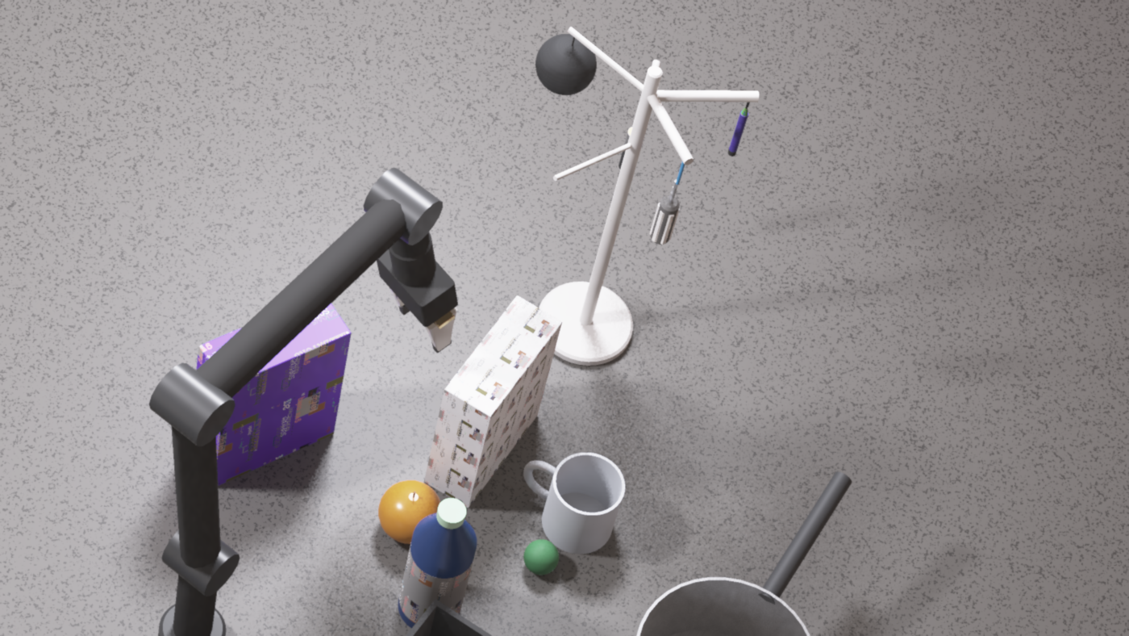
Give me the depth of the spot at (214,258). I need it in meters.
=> 3.80 meters
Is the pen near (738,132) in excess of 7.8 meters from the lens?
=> no
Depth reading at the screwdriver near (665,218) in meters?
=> 3.49 meters
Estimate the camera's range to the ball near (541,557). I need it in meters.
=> 3.60 meters
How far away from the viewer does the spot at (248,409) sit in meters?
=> 3.53 meters
